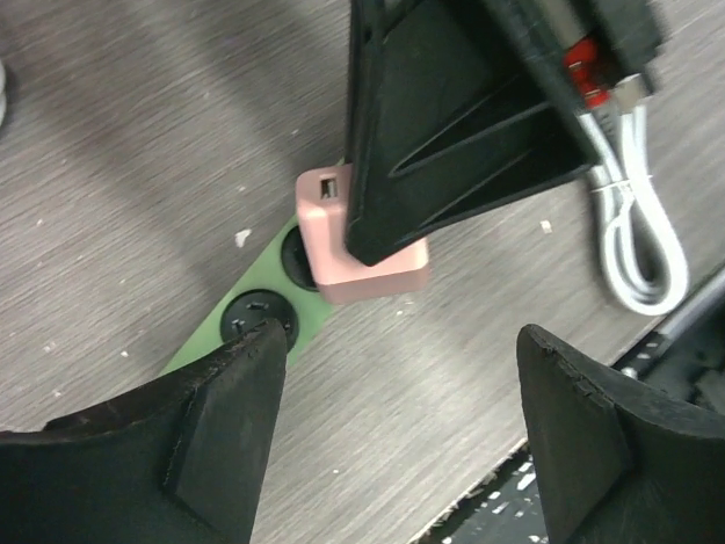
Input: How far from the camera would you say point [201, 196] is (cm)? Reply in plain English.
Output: The z-distance from the camera to point [201, 196] is 28 cm.
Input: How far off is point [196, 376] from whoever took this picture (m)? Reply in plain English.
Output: In this image, the depth of point [196, 376] is roughly 0.10 m.
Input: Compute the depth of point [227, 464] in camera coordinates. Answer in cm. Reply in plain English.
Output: From where the picture was taken, point [227, 464] is about 10 cm away.
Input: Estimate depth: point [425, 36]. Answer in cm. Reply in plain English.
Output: Point [425, 36] appears at a camera distance of 12 cm.
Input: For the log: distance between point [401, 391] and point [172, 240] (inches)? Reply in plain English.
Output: A straight line from point [401, 391] to point [172, 240] would be 6 in long.
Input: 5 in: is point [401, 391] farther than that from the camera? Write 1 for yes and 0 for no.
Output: 1
